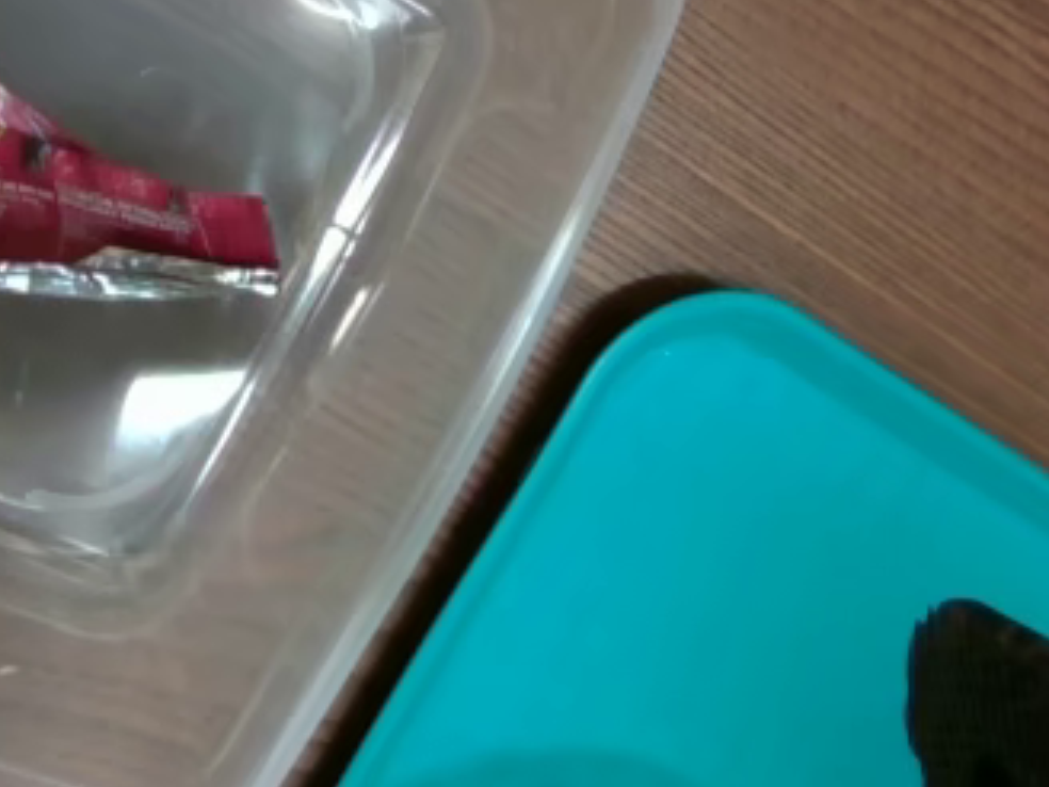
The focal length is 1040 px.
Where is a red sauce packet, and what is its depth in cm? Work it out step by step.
Pixel: (84, 231)
Endpoints: (7, 290), (78, 144)
Apparent size = √((78 - 7)² + (290 - 144)²) = 162 px
Real size ≈ 3.4 cm
Distance = focal length × real size / apparent size = 1040 × 3.4 / 162 = 21.8 cm
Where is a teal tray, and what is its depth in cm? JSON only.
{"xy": [654, 686], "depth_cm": 31.0}
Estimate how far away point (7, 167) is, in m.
0.219
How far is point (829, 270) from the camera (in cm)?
31.2
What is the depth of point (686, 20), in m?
0.289
